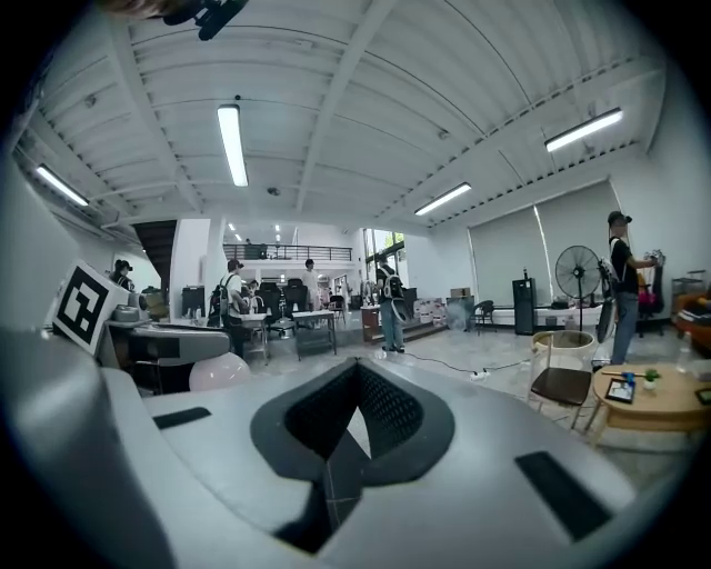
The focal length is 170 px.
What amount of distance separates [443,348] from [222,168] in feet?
16.370

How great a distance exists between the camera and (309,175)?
2.264m

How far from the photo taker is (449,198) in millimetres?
2708

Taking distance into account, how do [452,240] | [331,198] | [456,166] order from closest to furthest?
[456,166] < [331,198] < [452,240]

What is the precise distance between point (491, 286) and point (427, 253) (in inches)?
90.30

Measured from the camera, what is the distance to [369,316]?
12.304 feet

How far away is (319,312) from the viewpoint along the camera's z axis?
3.205 metres

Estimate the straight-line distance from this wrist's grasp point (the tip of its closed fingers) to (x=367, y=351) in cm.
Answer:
332.7

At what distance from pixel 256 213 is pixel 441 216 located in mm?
4778

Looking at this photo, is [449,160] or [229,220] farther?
[229,220]

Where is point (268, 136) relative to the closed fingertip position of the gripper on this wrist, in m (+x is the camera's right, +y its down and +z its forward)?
(-1.123, -1.902, 1.505)

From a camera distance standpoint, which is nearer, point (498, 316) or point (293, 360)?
point (293, 360)

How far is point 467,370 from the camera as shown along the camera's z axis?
1.907 metres

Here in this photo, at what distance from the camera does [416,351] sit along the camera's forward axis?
2.968 metres

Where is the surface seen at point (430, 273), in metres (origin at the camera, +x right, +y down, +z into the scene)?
(2.494, -0.204, 5.375)

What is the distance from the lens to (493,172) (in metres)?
2.328

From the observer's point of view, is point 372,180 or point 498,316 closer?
point 372,180

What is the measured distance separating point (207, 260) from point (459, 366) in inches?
186.16

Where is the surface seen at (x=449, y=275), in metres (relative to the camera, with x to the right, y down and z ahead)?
(2.851, -0.152, 4.764)

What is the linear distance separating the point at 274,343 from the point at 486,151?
5.193 m

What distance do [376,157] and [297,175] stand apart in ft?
4.395

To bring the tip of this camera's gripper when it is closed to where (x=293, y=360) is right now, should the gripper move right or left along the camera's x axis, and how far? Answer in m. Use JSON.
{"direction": "left", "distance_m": 1.101}

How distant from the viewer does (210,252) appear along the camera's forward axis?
264.5cm

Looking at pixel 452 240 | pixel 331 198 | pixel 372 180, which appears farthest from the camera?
pixel 452 240

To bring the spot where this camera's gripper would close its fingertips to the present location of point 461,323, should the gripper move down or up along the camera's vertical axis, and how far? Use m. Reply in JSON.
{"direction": "down", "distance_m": 1.107}

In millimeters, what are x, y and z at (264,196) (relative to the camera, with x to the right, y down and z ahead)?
(-1840, -1690, 2935)

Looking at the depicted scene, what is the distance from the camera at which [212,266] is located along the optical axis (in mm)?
2648
